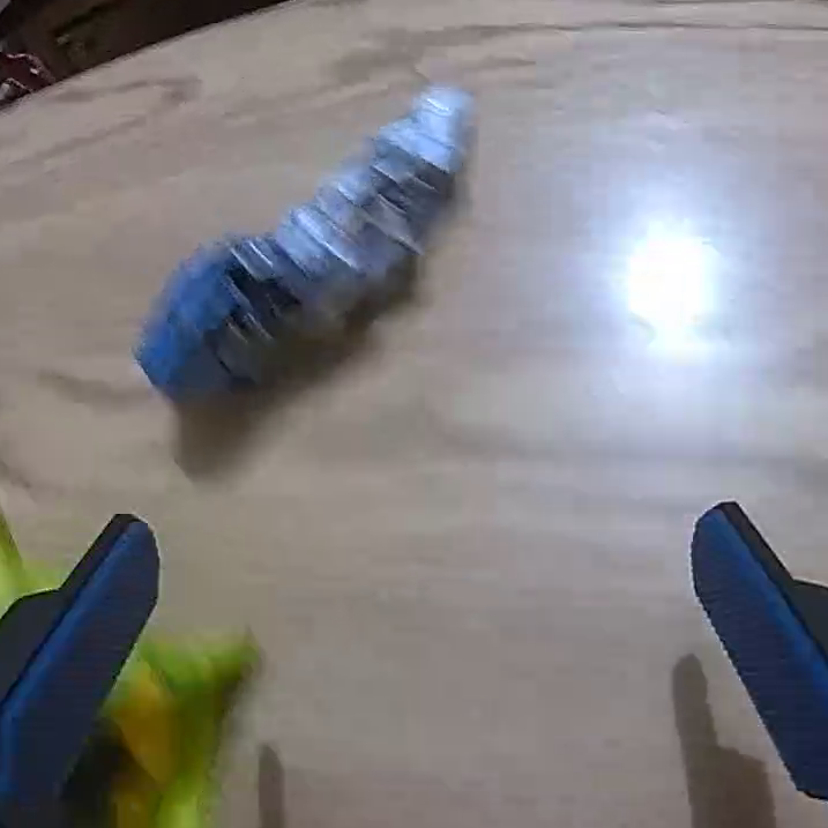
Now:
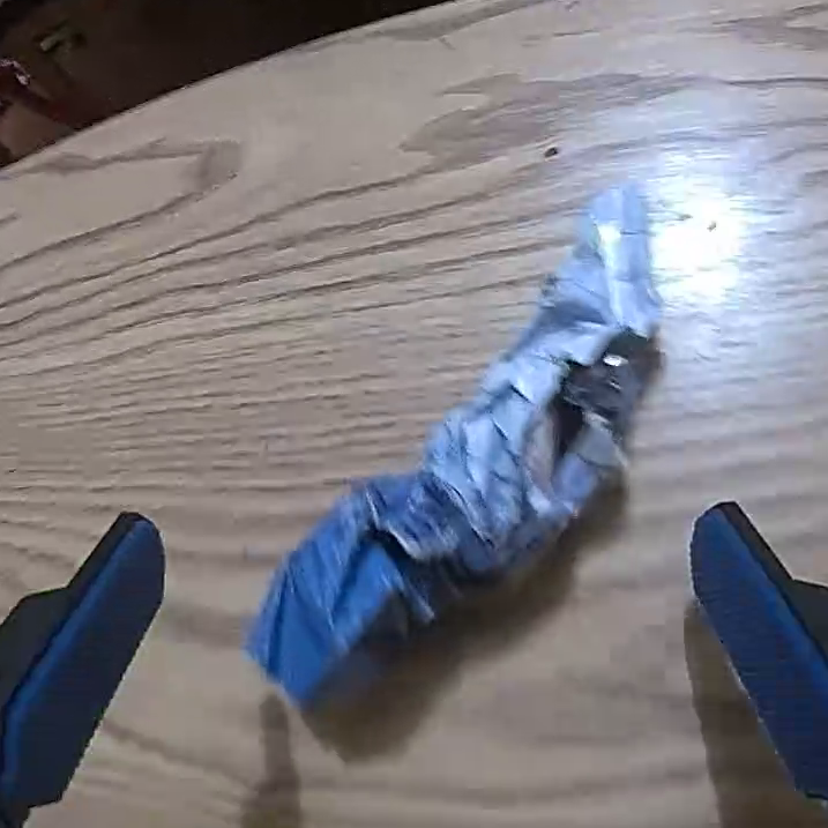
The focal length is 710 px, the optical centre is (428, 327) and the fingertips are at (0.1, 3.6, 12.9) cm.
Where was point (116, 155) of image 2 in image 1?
[115, 87]
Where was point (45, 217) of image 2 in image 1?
[47, 137]
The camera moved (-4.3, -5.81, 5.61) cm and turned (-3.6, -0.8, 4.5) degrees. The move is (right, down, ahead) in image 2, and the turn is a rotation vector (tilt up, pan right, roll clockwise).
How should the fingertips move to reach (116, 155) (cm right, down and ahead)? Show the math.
Same point in image 1: (115, 87)
Lens distortion: too large to triangulate
Depth by eye: about 25.3 cm
Right of the camera: about -12.3 cm
Down from the camera: about -6.7 cm
From the fingertips = (right, down, depth) - fingertips = (-12.3, -6.7, 25.3) - (0.1, 3.6, 12.9) = (-12.4, -10.3, 12.4) cm
Would the fingertips close on that exact spot? no
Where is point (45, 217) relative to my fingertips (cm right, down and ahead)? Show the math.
Same point in image 1: (47, 137)
Lens distortion: too large to triangulate
Depth by eye: about 25.6 cm
Right of the camera: about -15.6 cm
Down from the camera: about -4.5 cm
From the fingertips = (right, down, depth) - fingertips = (-15.6, -4.5, 25.6) - (0.1, 3.6, 12.9) = (-15.7, -8.1, 12.7) cm
Would the fingertips close on that exact spot? no
